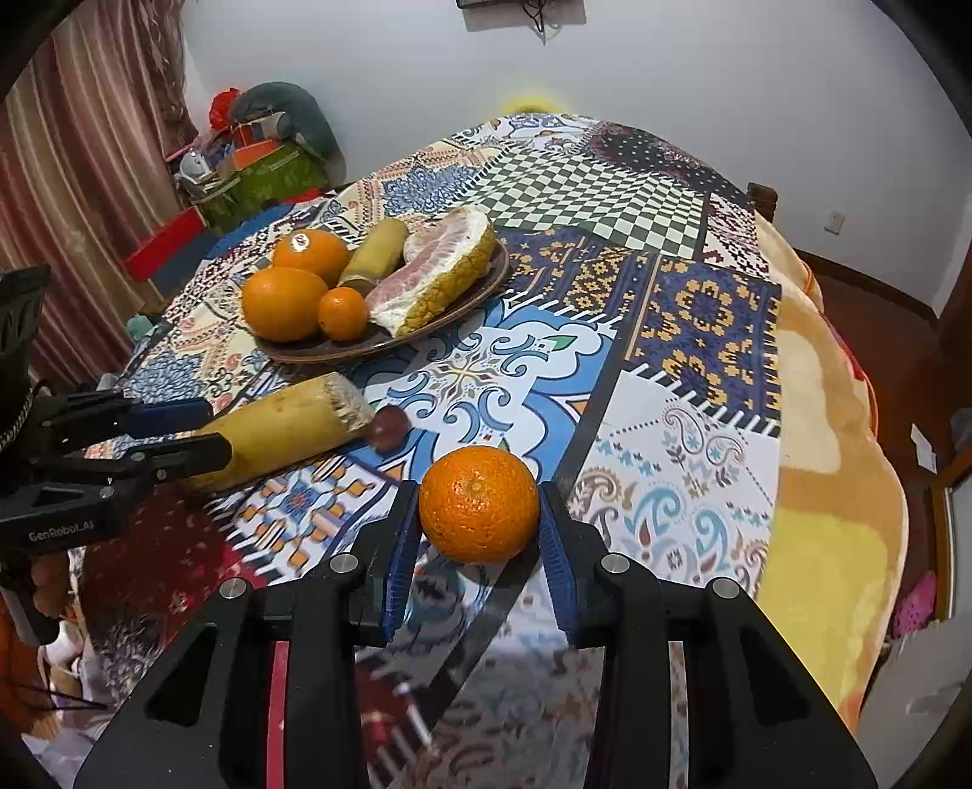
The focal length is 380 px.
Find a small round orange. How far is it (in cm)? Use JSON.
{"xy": [477, 494], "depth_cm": 9.9}
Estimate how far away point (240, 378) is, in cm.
23.6
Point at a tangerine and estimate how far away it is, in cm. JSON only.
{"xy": [281, 300], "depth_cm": 20.3}
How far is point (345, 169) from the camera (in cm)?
144.1
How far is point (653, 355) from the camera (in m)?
0.182
